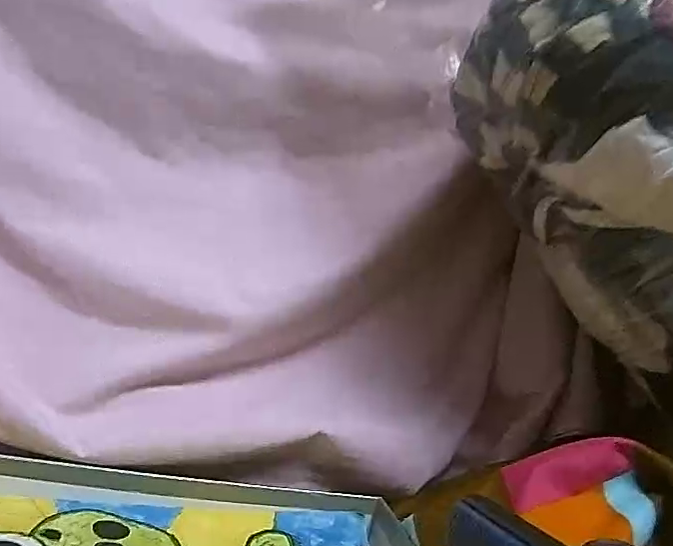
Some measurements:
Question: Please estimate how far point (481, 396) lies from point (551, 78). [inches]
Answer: Approx. 11.4 in

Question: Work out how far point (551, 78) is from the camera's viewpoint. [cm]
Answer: Approx. 40.0 cm

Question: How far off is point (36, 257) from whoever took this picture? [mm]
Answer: Approx. 504 mm

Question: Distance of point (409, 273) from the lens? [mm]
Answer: Approx. 609 mm

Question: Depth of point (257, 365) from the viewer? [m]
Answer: Approx. 0.553 m

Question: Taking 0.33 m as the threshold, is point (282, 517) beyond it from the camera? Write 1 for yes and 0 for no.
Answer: 1

